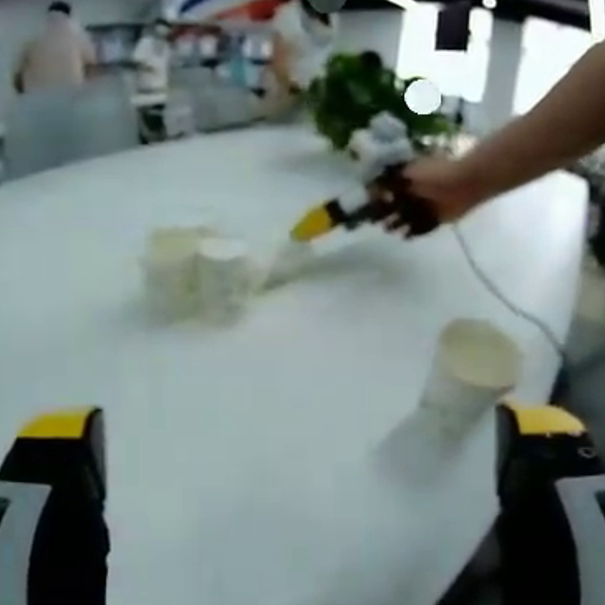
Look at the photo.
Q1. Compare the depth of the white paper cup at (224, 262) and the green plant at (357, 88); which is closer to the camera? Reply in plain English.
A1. Looking at the white paper cup at (224, 262) and the green plant at (357, 88), what sits nearer the lens is the white paper cup.

